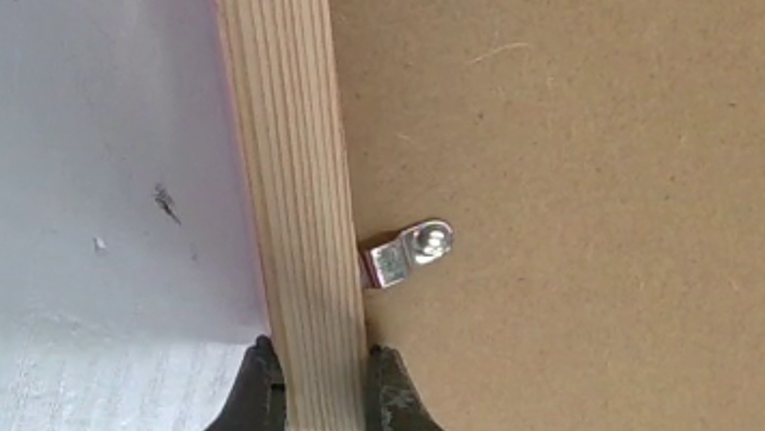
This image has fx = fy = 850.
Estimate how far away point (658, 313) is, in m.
0.164
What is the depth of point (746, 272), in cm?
16.2
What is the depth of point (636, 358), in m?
0.168
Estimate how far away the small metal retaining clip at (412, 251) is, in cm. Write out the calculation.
True size ~ 1.7 cm
Edges: (363, 268), (453, 237)
Apparent size = sqrt((453 - 363)**2 + (268 - 237)**2) = 95 px
Depth = focal length * true size / apparent size = 850 * 1.7 / 95 = 15.2 cm
